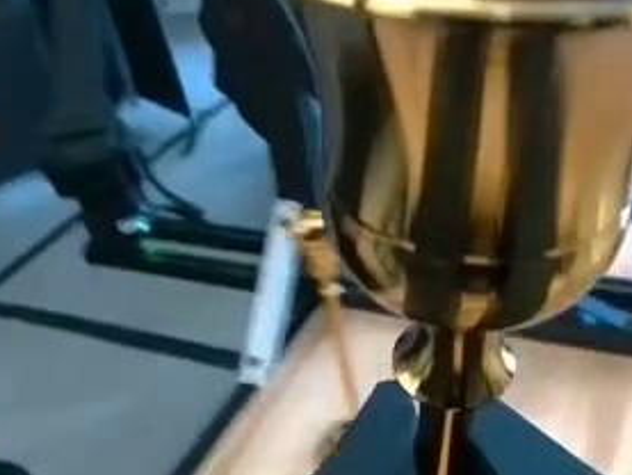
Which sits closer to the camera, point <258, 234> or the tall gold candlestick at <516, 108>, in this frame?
tall gold candlestick at <516, 108>
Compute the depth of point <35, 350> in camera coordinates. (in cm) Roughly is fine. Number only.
209
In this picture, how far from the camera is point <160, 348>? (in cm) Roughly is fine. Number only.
201
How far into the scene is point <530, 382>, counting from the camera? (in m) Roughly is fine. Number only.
0.54
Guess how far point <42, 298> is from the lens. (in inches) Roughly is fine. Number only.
91
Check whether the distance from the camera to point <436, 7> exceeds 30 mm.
yes
